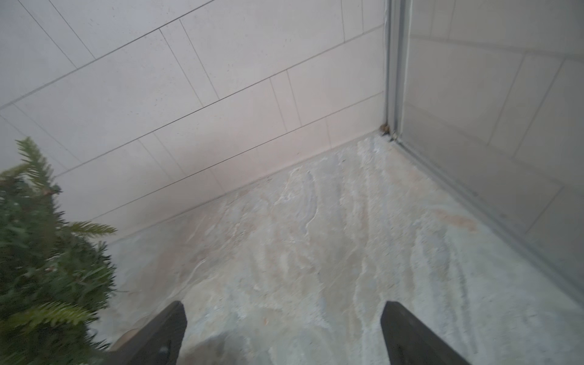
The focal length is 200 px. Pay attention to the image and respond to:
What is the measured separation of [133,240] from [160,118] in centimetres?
32.8

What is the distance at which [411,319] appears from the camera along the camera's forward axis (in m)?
0.078

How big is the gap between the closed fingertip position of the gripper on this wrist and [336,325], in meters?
0.215

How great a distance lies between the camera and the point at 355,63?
429mm

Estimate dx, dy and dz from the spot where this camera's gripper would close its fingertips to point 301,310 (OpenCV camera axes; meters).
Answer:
(0.026, 0.105, 0.198)

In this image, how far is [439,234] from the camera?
301 mm

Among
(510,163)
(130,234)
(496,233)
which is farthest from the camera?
(130,234)

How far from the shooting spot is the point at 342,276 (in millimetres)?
305

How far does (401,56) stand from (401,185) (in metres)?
0.219

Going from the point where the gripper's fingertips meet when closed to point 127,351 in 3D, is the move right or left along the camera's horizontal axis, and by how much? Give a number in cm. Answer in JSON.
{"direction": "left", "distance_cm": 5.1}

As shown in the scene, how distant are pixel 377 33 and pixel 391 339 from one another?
48.7cm

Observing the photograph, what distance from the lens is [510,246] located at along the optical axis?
10.42 inches

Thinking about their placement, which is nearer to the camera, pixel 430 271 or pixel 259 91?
pixel 430 271

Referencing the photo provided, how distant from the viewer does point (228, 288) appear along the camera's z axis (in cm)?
35.5

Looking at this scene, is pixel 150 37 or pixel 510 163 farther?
pixel 150 37

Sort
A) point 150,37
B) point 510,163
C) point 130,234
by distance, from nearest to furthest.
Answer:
1. point 510,163
2. point 150,37
3. point 130,234

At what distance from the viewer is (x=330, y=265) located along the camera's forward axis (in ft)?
1.062

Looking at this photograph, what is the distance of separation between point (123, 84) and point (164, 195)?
0.247 m

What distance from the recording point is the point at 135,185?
1.635 feet

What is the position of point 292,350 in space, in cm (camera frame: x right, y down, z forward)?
(1.2, 18.9, 26.4)

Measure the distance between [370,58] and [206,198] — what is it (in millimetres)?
501

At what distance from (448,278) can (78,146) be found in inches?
26.98

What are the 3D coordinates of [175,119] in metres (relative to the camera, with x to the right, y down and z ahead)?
(-0.226, -0.145, 0.431)

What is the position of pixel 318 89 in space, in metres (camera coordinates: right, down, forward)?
(0.078, -0.215, 0.452)

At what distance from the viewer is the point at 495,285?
0.243 metres

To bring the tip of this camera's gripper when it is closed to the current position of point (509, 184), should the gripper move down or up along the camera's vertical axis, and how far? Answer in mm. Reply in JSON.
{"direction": "up", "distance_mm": 62}
